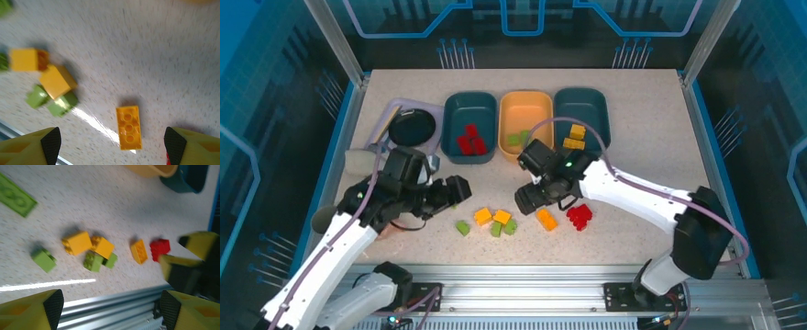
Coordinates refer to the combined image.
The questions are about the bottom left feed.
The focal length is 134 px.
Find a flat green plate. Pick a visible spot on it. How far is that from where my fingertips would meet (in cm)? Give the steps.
Where the fingertips would meet: pixel (111, 296), depth: about 9.3 cm
Flat green plate: pixel (17, 195), depth: about 18.8 cm
Ahead = object depth - fingertip depth = 18.8 - 9.3 = 9.5 cm
Right of the fingertips: about -13.4 cm
Down from the fingertips: about -10.8 cm
Straight-line distance = sqrt(ahead^2 + right^2 + down^2) = sqrt(9.5^2 + (-13.4)^2 + (-10.8)^2) = 19.7 cm
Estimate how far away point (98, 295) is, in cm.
31.3
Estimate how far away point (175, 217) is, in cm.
46.1
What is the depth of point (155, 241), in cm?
40.0
